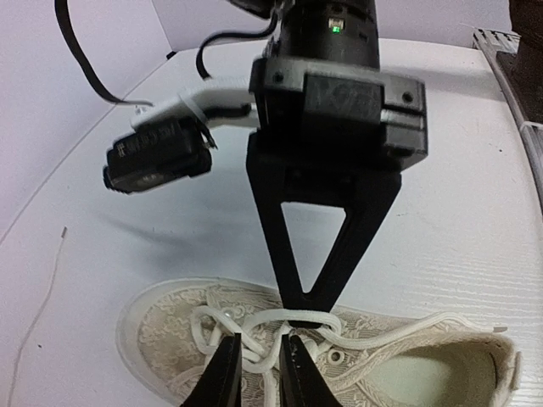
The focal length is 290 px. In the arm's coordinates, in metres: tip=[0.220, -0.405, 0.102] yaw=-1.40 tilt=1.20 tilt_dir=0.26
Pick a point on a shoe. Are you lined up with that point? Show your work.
Shoe: at (382, 360)
Spot straight below the gripper: (299, 377)
Offset right in the picture ≈ 0.046 m
Offset up in the picture ≈ -0.006 m, ignoring height (the point only appears above the landing spot because of the viewpoint)
Picture right, in the arm's axes = (cos(yaw), sin(yaw)) = (cos(-1.40), sin(-1.40)) = (0.170, -0.985)
Picture up, in the arm's axes = (-sin(yaw), cos(yaw)) = (0.985, 0.170)
Move = offset right × picture right + offset up × picture up = 0.046 × (0.170, -0.985) + (-0.006) × (0.985, 0.170) = (0.002, -0.046) m
Goal = tip + move = (0.220, -0.405) + (0.002, -0.046) = (0.222, -0.451) m
Length of the move = √(0.002² + (-0.046)²) = 0.046 m
Lined up (within 0.02 m)? 0.046 ≥ 0.02, so no
